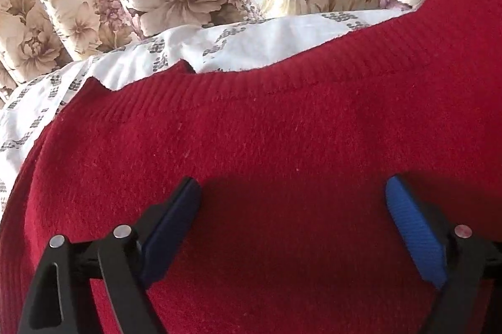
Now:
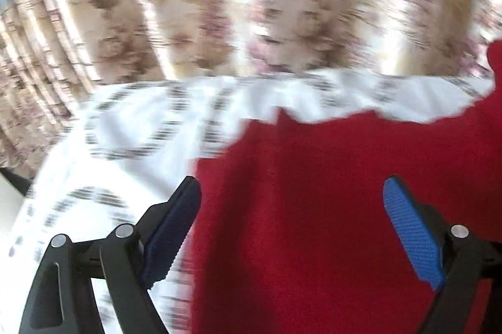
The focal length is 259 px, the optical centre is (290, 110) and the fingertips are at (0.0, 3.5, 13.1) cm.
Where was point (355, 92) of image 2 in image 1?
[183, 47]
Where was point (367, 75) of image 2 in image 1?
[220, 27]
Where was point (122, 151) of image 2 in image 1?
[9, 142]
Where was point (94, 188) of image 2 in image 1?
out of view
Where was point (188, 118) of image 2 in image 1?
[54, 103]
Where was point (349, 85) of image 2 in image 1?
[181, 41]
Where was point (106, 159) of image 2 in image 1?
out of view
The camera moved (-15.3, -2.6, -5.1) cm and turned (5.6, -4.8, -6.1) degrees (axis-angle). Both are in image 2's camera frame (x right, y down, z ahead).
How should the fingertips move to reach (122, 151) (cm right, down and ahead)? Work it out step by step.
In image 1: (9, 142)
Lens distortion: too large to triangulate
Estimated depth ≈ 25.6 cm
Right of the camera ≈ -19.9 cm
Down from the camera ≈ 4.8 cm
From the fingertips = (right, down, depth) - fingertips = (-19.9, 4.8, 25.6) - (0.0, 3.5, 13.1) = (-19.9, 1.3, 12.5) cm
If I closed now, would that point be between the fingertips? no
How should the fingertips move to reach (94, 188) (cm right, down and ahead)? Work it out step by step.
In image 1: out of view, so can't triangulate
Estimated depth ≈ 22.3 cm
Right of the camera ≈ -22.4 cm
Down from the camera ≈ 9.0 cm
From the fingertips = (right, down, depth) - fingertips = (-22.4, 9.0, 22.3) - (0.0, 3.5, 13.1) = (-22.4, 5.5, 9.2) cm
If I closed now, would that point be between the fingertips? no
